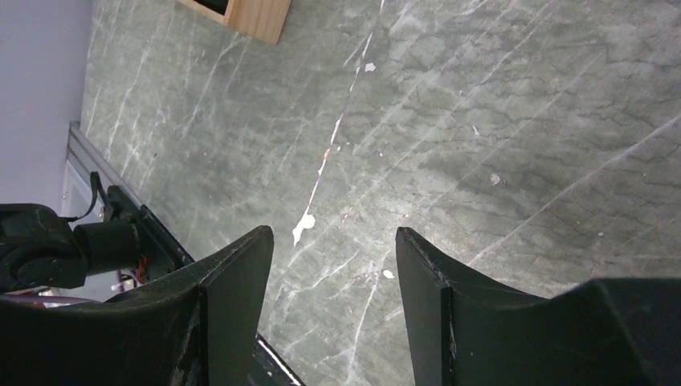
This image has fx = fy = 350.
Check which of the spot at (x=246, y=334) and the spot at (x=579, y=340) is farther from the camera.
the spot at (x=246, y=334)

How much distance separates the camera from the spot at (x=298, y=186)?
0.285 metres

I need to know which is nearer the camera, the spot at (x=31, y=275) or the spot at (x=642, y=215).
the spot at (x=642, y=215)

what depth is the spot at (x=122, y=233) at
0.421 metres

Depth of the spot at (x=425, y=161) from the viewer?
0.219 metres

Not the pixel distance, the real one: how far is the spot at (x=579, y=340) from the spot at (x=246, y=334)?
0.100 metres

